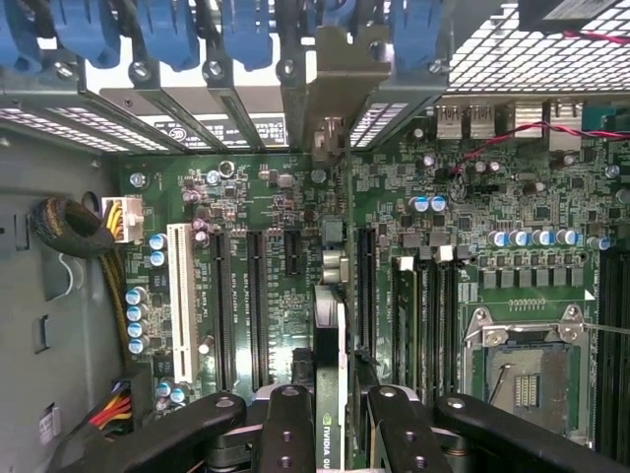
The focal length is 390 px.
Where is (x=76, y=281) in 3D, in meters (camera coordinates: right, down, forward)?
(-0.111, 0.019, 0.179)

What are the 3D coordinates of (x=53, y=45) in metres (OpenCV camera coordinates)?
(-0.069, -0.052, 0.102)

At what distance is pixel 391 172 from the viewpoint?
219 millimetres

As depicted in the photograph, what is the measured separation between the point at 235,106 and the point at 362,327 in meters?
0.141

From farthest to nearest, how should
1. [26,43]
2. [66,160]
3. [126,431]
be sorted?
[126,431]
[66,160]
[26,43]

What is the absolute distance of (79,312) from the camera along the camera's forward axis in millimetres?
185

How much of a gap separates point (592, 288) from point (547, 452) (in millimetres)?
191

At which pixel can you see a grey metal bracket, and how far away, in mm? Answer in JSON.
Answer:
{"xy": [341, 79], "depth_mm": 101}

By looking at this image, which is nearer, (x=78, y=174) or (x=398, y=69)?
(x=398, y=69)

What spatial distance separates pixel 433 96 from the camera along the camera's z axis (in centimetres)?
11.6

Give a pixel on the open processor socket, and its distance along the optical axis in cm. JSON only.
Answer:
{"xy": [521, 379], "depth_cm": 22.8}

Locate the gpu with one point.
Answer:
(331, 345)

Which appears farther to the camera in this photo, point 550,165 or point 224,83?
point 550,165

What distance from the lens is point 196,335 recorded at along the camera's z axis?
0.216 metres

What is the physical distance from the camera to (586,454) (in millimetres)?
76

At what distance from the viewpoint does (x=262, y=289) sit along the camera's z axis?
0.719 ft

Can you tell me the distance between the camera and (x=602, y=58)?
13.9 centimetres

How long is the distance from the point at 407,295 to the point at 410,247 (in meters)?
0.027

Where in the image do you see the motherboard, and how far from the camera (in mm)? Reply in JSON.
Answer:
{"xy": [513, 217], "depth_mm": 223}

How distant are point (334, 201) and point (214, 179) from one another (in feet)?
0.223

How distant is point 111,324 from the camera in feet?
0.702
